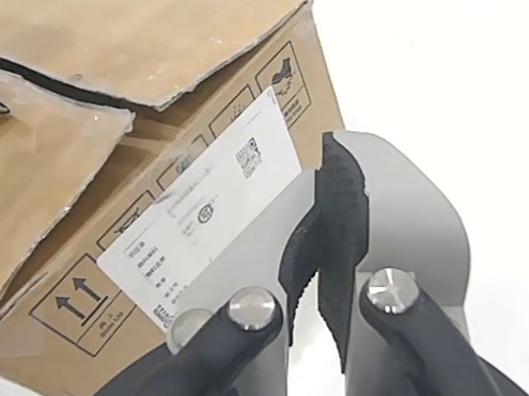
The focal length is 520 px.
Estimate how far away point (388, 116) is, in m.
0.45
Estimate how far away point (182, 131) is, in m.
0.25
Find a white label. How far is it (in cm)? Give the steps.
Location: (198, 218)
Edges: (129, 298), (288, 135)
Size in the image = sqrt((288 - 129)**2 + (298 - 135)**2) = 228 px
Real size ~ 12.6 cm
Depth = focal length * real size / size in the image = 520 * 12.6 / 228 = 28.7 cm
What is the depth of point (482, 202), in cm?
37.1
